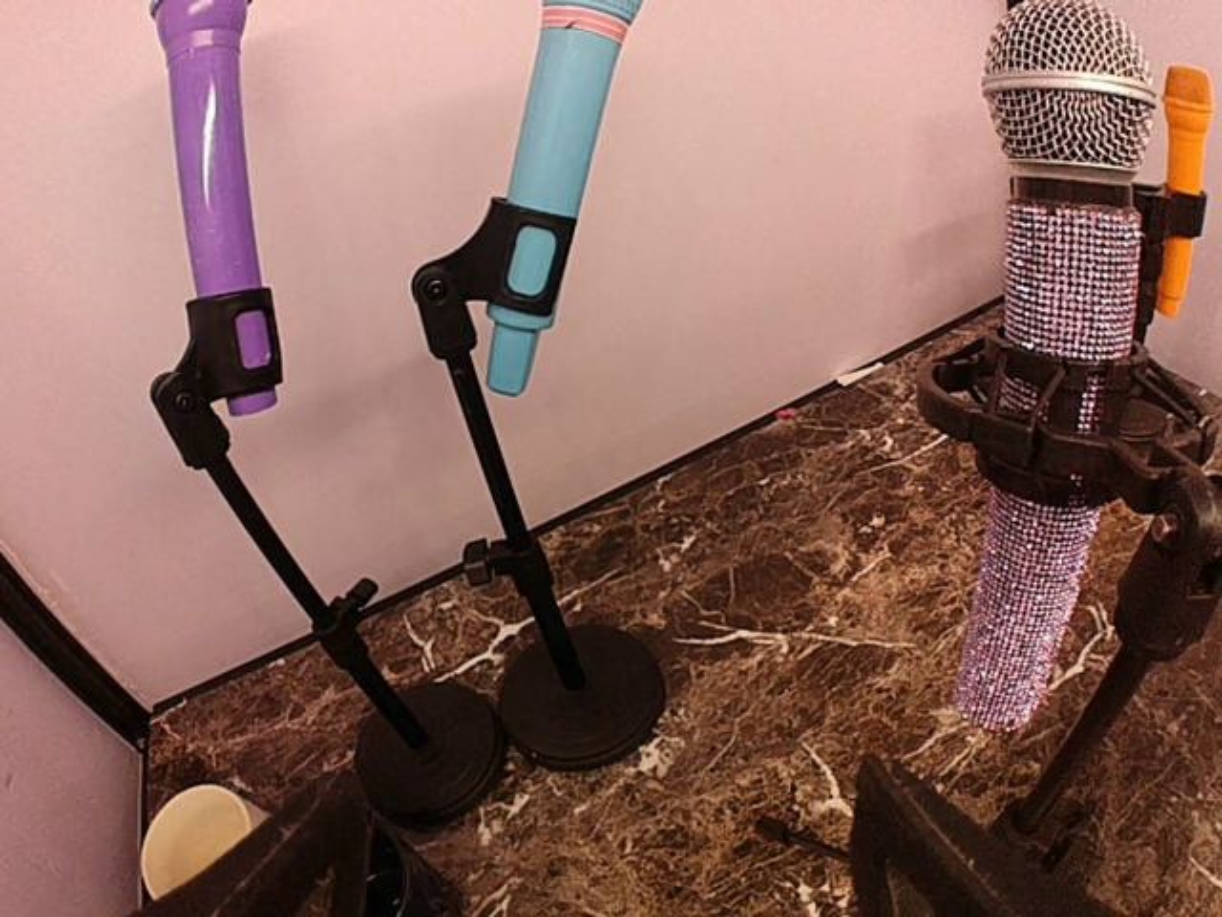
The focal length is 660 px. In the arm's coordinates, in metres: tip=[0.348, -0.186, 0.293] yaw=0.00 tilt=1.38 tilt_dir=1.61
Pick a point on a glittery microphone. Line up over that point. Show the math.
Glittery microphone: pixel (1066, 71)
Spot straight below the gripper: below the picture
Error right in the picture ≈ 0.134 m
Error up in the picture ≈ 0.101 m
Picture right, in the arm's axes = (cos(yaw), sin(yaw)) = (cos(0.00), sin(0.00)) = (1.000, 0.000)
Picture up, in the arm's axes = (-sin(yaw), cos(yaw)) = (0.000, 1.000)
Move = error right × picture right + error up × picture up = 0.134 × (1.000, 0.000) + 0.101 × (0.000, 1.000) = (0.134, 0.101) m
Target = tip + move = (0.348, -0.186) + (0.134, 0.101) = (0.482, -0.085) m
Distance to move = √(0.134² + 0.101²) = 0.168 m
Lined up before the move (within 0.02 m)? 0.168 ≥ 0.02, so no
